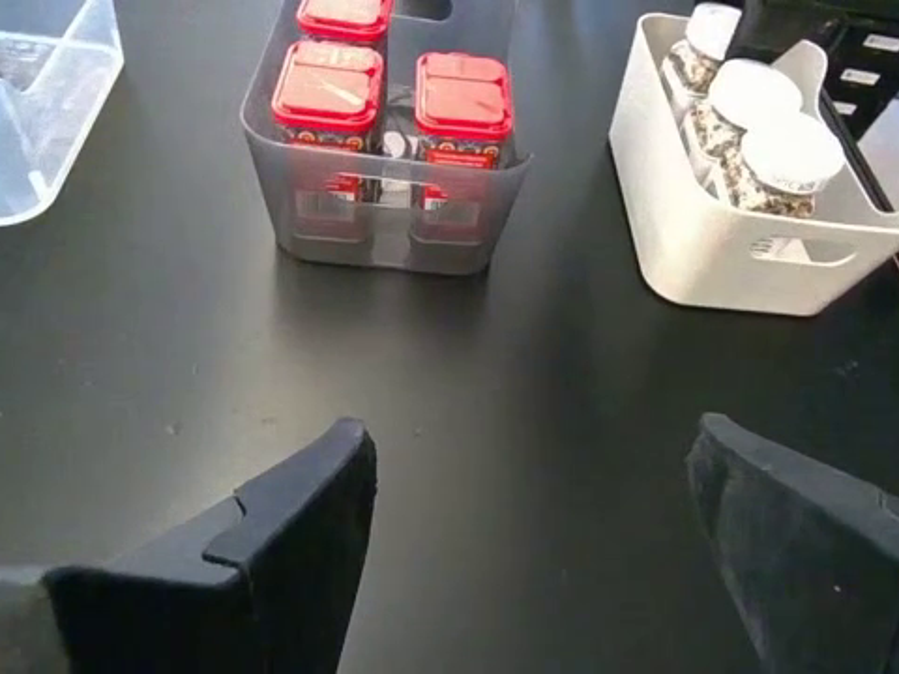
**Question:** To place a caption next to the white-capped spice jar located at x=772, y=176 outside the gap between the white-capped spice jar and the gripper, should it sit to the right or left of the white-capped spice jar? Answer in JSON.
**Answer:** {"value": "right"}

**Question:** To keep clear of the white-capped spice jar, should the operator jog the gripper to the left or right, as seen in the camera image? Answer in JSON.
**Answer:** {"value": "left"}

